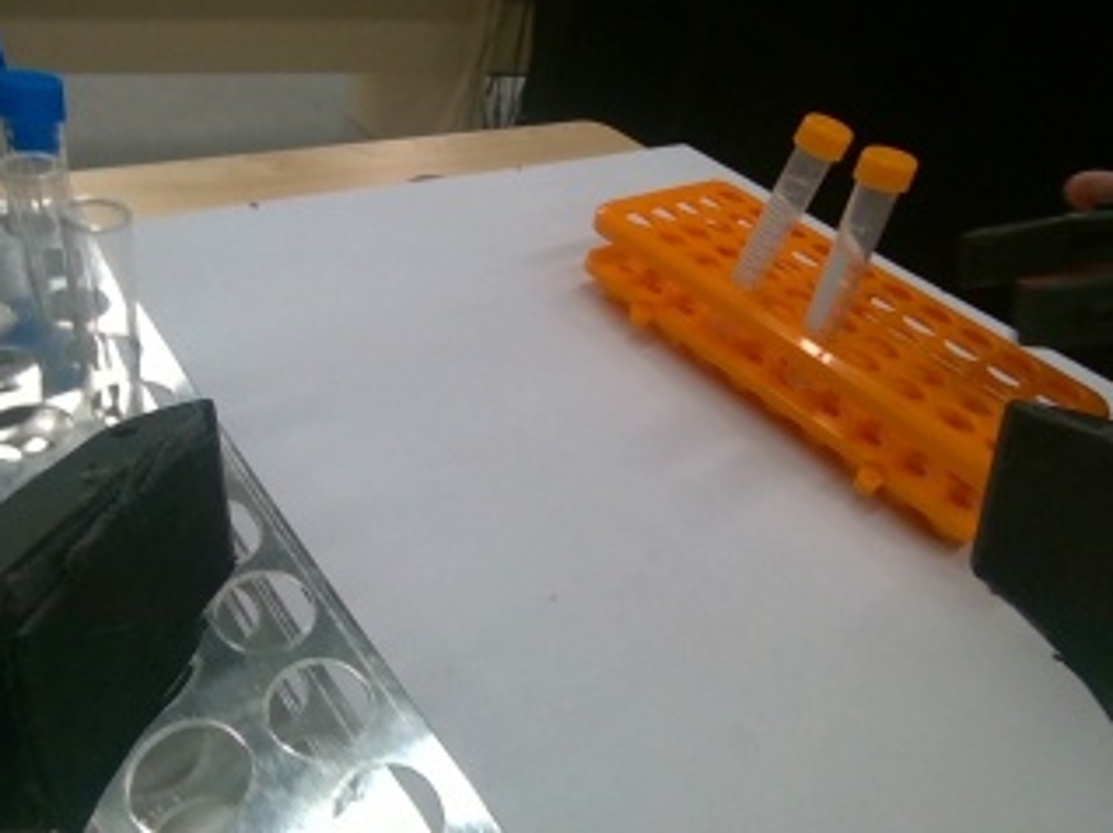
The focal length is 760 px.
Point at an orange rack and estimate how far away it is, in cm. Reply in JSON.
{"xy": [894, 390], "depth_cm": 32.9}
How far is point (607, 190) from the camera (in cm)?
54.2
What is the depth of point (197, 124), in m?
2.045
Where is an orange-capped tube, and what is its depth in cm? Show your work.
Position in the image: (824, 138)
Edge pixels: (749, 285), (832, 120)
Apparent size = √((832 − 749)² + (285 − 120)²) = 185 px
True size ≈ 7.9 cm
Distance = focal length × true size / apparent size = 760 × 7.9 / 185 = 32.5 cm
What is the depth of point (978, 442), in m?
0.304
